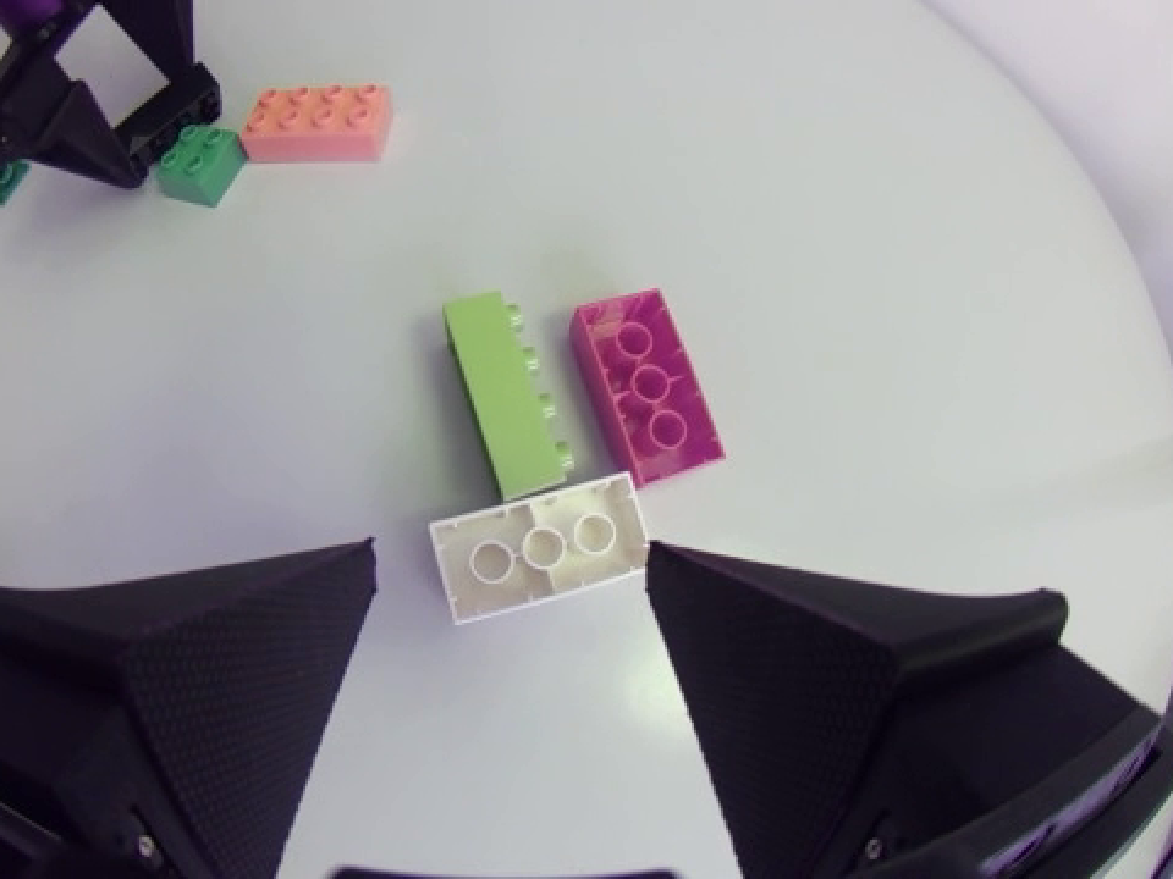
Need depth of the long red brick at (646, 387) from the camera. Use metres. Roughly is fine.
Looks like 0.18 m.
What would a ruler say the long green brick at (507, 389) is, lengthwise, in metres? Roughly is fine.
I'd guess 0.06 m.
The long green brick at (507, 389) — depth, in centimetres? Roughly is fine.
I'd estimate 16 cm.
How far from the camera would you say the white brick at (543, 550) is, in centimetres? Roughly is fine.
Looks like 16 cm.
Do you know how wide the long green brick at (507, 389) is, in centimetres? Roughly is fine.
About 2 cm, judging by the image.
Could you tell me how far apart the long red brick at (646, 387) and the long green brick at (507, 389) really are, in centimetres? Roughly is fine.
Roughly 5 cm in a straight line.
